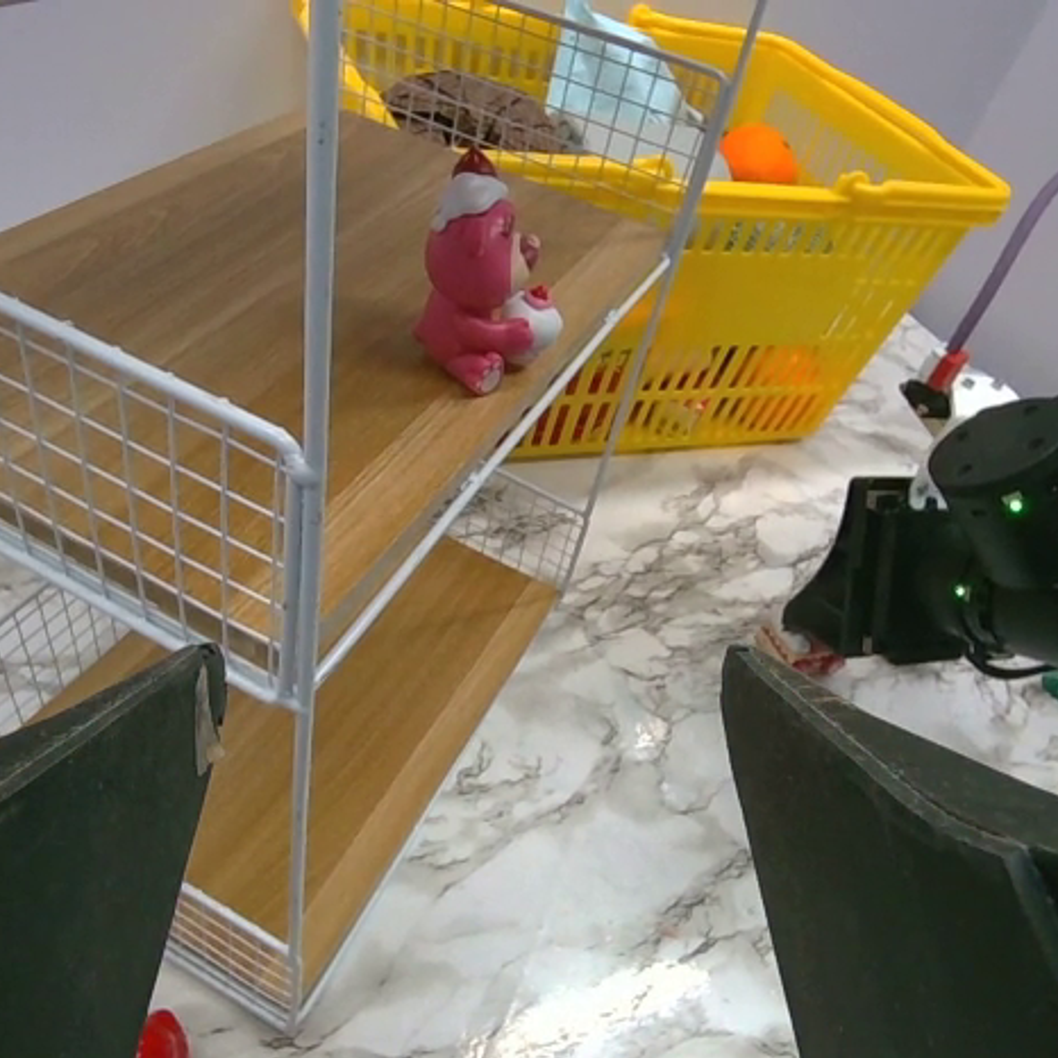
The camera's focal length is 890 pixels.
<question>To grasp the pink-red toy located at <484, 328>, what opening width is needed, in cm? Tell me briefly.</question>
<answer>For the pink-red toy located at <484, 328>, the width is 4.0 cm.</answer>
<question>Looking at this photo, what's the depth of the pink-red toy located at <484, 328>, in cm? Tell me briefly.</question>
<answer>Looking through the camera, the pink-red toy located at <484, 328> is about 28.3 cm away.</answer>
